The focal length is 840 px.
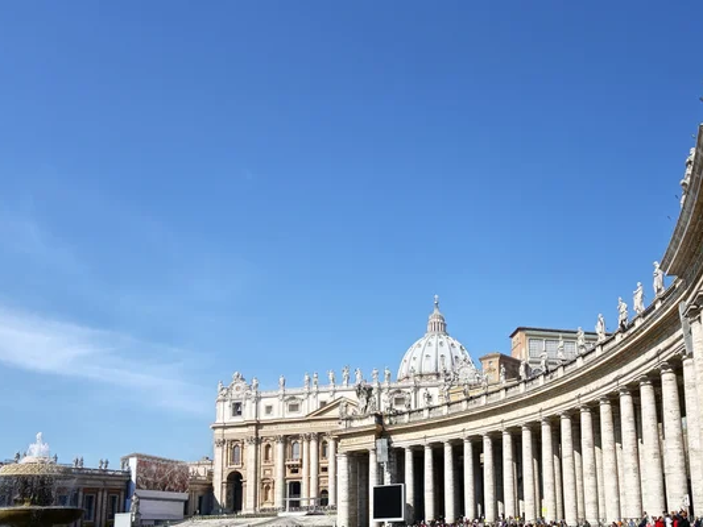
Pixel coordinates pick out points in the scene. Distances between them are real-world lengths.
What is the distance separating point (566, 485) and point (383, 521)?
2068 cm

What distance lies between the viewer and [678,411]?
34.6 m

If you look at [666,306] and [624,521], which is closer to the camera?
[666,306]

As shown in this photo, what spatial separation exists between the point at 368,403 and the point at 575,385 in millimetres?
28885

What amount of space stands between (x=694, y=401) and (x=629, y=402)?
37.4ft

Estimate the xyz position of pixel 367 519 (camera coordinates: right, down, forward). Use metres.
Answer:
(1.35, 21.74, 71.17)

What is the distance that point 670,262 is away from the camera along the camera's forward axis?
2593 cm

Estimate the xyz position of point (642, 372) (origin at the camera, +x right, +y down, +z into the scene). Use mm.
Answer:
(13372, 4992, 38275)

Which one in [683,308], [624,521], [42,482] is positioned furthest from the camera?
[42,482]

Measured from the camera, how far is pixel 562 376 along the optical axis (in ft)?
164

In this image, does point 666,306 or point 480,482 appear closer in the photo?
point 666,306

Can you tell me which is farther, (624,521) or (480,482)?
(480,482)

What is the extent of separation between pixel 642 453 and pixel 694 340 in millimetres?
16352

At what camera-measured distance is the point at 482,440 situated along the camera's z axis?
6382cm

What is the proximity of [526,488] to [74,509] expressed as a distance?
95.5 ft

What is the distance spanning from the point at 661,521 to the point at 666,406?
5.86 m

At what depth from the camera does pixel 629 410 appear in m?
40.6

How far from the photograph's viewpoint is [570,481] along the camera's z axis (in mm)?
49846

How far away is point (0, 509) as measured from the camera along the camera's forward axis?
38572mm

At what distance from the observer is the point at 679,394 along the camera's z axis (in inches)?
1524

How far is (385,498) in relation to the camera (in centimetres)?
6071

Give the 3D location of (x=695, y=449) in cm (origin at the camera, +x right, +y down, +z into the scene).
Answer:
(1247, 676, 3018)

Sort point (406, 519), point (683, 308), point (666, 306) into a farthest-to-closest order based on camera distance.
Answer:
point (406, 519) > point (666, 306) > point (683, 308)
